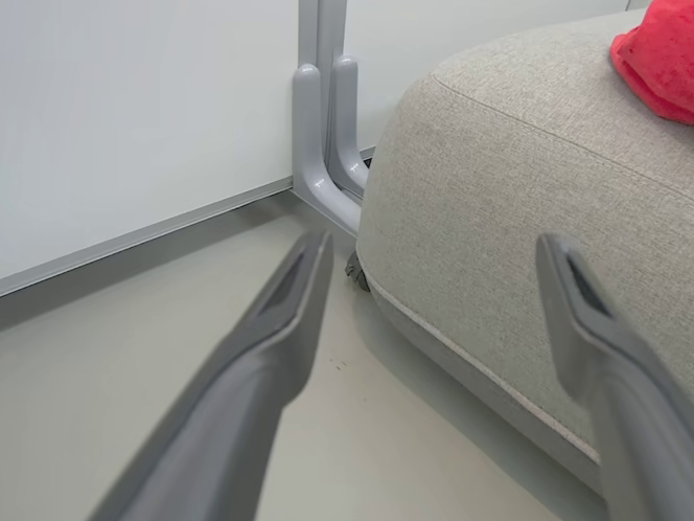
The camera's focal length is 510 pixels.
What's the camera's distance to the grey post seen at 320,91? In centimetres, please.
67.8 centimetres.
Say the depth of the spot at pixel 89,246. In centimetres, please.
58.4 centimetres.
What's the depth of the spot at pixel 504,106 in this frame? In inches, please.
14.6 inches.
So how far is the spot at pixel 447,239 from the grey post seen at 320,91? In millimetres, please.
358 millimetres.
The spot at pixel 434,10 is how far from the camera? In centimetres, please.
74.1 centimetres.
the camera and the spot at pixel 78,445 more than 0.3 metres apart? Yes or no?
Yes.
